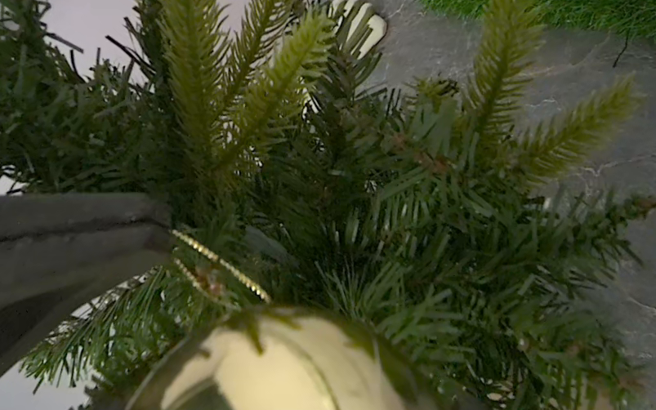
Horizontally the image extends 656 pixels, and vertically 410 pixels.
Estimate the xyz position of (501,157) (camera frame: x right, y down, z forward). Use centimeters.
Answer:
(5.7, -1.6, 19.0)

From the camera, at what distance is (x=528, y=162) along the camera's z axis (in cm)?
19.0

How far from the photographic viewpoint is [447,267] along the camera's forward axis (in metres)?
0.181

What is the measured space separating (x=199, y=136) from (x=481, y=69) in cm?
10.3

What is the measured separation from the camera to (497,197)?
0.182m

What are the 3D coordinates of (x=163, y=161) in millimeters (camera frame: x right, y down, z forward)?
(-57, -15, 186)

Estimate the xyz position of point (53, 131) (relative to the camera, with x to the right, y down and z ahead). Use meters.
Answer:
(-0.085, -0.022, 0.161)

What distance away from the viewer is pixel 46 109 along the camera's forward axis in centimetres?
15.9

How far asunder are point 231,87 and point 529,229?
104 mm

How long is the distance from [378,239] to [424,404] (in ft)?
0.336

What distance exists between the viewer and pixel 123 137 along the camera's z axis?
17.6 centimetres

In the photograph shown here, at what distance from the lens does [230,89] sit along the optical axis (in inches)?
6.88

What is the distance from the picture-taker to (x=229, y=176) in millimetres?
183

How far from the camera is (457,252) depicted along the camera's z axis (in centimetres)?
18.4

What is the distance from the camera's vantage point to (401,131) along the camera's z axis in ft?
0.602
